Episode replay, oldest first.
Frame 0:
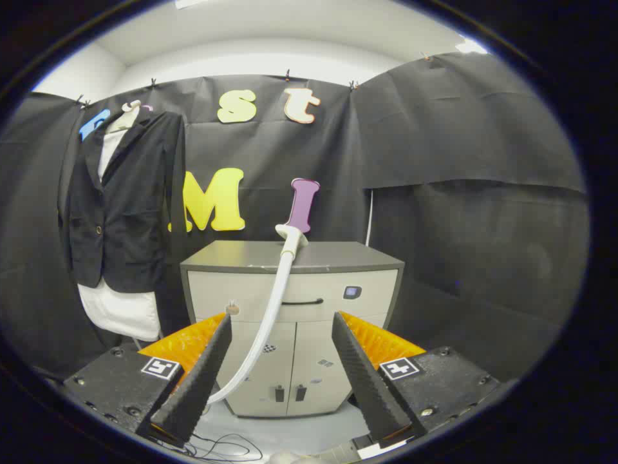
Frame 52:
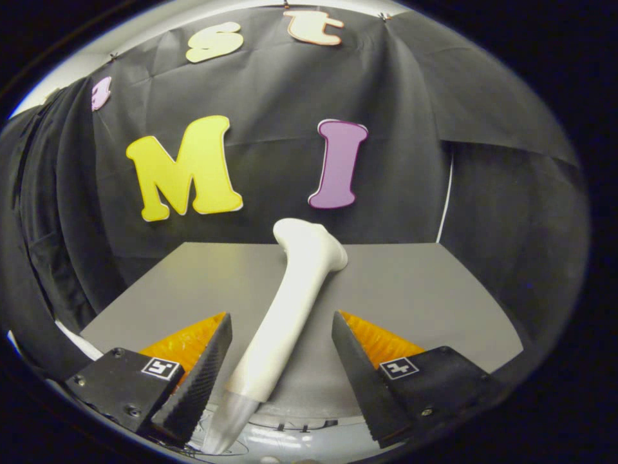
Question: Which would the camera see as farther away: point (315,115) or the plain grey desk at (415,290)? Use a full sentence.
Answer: Of the two, point (315,115) and the plain grey desk at (415,290), the farther is point (315,115).

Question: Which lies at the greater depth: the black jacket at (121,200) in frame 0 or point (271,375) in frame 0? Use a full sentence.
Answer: Of the two, the black jacket at (121,200) in frame 0 and point (271,375) in frame 0, the farther is point (271,375) in frame 0.

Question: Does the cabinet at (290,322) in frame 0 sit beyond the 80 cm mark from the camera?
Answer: no

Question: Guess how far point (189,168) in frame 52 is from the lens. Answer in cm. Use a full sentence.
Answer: As far as I can tell, point (189,168) in frame 52 is 46.7 cm from the camera.

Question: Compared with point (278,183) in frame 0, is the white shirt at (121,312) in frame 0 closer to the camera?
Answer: yes

